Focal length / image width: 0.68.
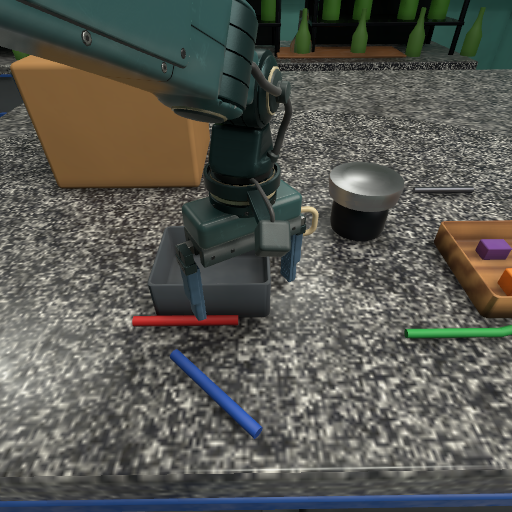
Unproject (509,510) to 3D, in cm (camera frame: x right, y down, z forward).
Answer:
(40.5, 40.6, 56.5)

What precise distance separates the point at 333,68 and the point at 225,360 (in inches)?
91.60

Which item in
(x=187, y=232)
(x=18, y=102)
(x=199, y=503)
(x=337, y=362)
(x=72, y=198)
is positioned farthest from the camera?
(x=18, y=102)

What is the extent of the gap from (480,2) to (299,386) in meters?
6.217

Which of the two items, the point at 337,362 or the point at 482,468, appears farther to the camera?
the point at 337,362

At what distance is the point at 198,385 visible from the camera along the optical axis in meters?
0.461

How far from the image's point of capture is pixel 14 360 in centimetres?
50.1

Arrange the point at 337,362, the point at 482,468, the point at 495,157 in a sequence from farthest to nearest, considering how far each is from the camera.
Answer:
the point at 495,157
the point at 337,362
the point at 482,468

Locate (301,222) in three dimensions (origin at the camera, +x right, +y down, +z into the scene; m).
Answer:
(0.049, -0.036, 0.382)

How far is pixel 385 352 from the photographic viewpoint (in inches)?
19.99

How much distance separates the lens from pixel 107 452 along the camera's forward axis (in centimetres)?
40.6

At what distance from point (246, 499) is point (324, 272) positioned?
0.364 meters

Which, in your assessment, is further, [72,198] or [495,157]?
[495,157]

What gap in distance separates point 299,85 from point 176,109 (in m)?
1.542

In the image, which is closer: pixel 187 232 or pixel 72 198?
pixel 187 232

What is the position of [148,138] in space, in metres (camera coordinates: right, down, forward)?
(-0.240, -0.262, 0.788)

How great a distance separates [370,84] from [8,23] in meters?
1.757

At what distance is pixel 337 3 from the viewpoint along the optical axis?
233.5 centimetres

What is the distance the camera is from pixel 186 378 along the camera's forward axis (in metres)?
0.478

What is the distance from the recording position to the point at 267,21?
236.0 centimetres

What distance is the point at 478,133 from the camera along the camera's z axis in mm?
1138

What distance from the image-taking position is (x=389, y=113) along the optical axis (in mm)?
1289

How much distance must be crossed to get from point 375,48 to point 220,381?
2.755 meters
